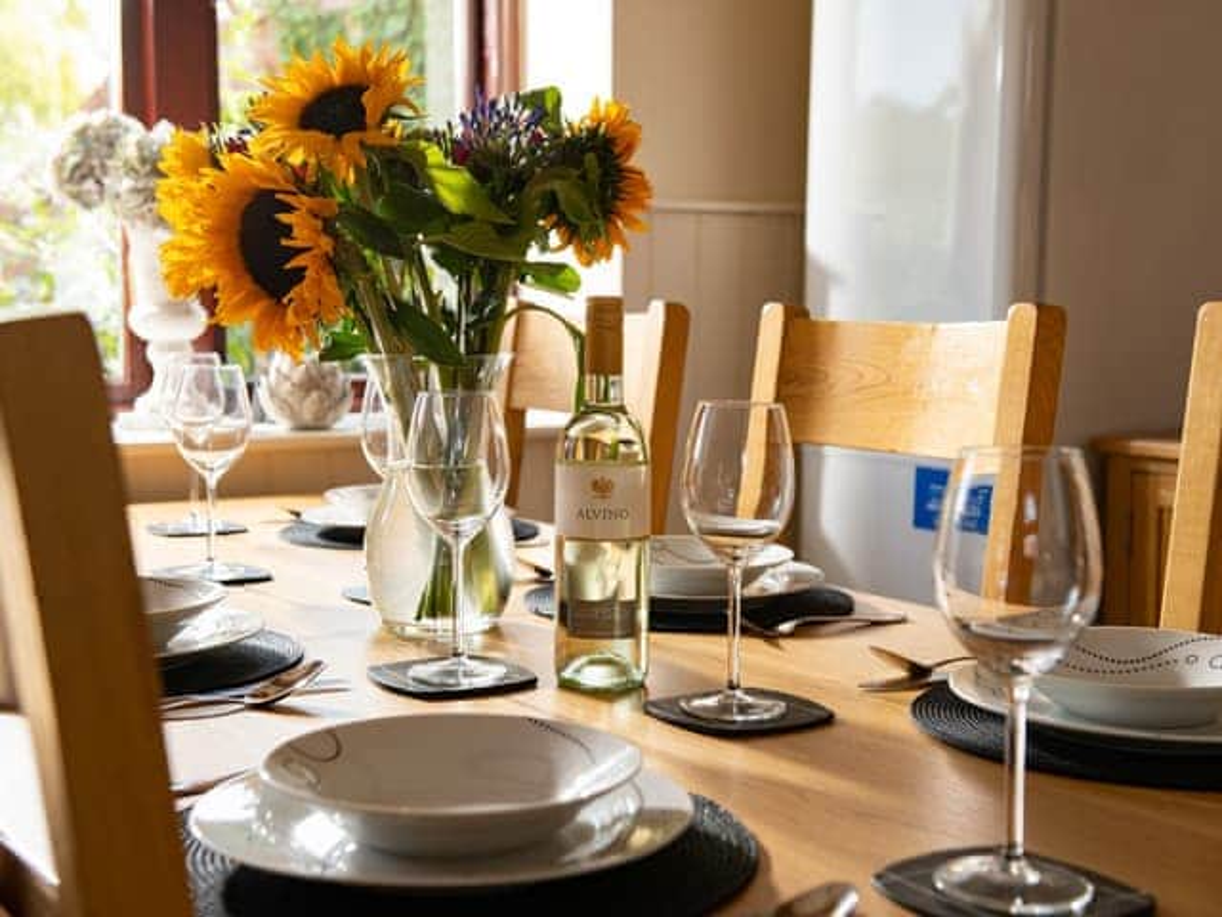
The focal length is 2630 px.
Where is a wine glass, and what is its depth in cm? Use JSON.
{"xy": [1018, 631], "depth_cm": 141.8}
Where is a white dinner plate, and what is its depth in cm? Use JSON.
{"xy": [354, 862], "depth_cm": 143.5}
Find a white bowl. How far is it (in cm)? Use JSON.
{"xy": [451, 780], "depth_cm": 157.5}
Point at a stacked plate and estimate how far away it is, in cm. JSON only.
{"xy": [443, 803], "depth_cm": 155.0}
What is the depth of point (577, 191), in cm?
209.4
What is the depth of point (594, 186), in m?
2.109
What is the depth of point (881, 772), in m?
1.700
